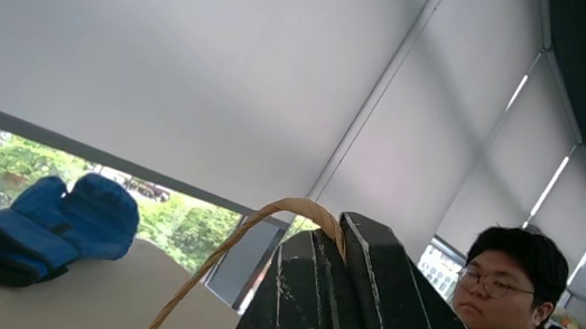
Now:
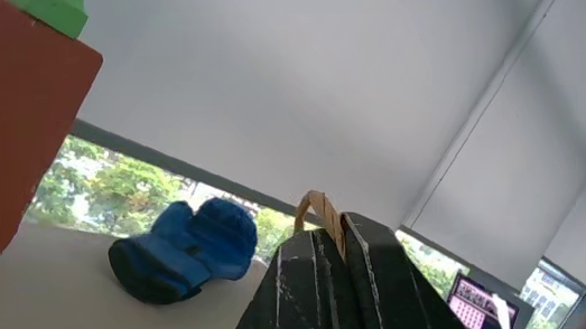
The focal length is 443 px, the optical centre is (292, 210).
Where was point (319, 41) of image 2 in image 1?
[210, 14]
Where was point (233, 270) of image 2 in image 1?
[110, 249]
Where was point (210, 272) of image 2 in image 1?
[78, 251]
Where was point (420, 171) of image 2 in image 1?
[319, 153]
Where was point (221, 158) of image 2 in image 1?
[101, 132]
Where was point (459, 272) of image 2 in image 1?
hidden
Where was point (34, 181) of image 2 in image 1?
out of view
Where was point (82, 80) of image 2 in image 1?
out of view
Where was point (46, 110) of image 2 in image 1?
out of view
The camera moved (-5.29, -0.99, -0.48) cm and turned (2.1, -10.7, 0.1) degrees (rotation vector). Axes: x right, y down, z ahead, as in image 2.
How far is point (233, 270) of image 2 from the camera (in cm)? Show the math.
Same point in image 1: (110, 249)
Lens distortion: small
Corrected for the turn = (110, 249) rotated by (-2.1, 10.7, -0.1) degrees = (200, 263)
Disparity in x = 200 - 233 = -33 px
Pixels from centre = 200 - 292 = -92 px
Depth = (focal length * move right - pixels from centre * move ahead) / disparity = (443 * (-5.29) - (-92) * (-0.48)) / (-33) = (-2343.47 - 44.16) / (-33) = -2387.63 / (-33) = 72.4 cm
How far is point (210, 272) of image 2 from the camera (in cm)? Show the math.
Same point in image 1: (78, 251)
Lens distortion: small
Corrected for the turn = (78, 251) rotated by (-2.1, 10.7, -0.1) degrees = (172, 264)
Disparity in x = 172 - 210 = -38 px
Pixels from centre = 172 - 292 = -120 px
Depth = (focal length * move right - pixels from centre * move ahead) / disparity = (443 * (-5.29) - (-120) * (-0.48)) / (-38) = (-2343.47 - 57.6) / (-38) = -2401.07 / (-38) = 63.2 cm
